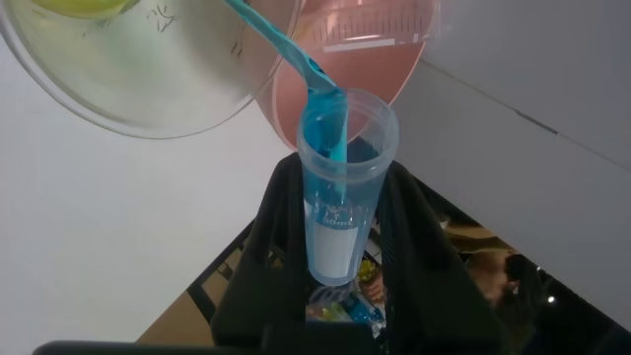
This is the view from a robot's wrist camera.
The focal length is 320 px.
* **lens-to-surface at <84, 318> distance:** 0.283 meters
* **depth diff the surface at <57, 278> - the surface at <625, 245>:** -0.122 meters
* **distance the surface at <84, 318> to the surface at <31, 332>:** 0.037 meters
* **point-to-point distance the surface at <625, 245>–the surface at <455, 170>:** 0.225 meters
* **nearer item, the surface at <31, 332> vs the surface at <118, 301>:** The surface at <31, 332>
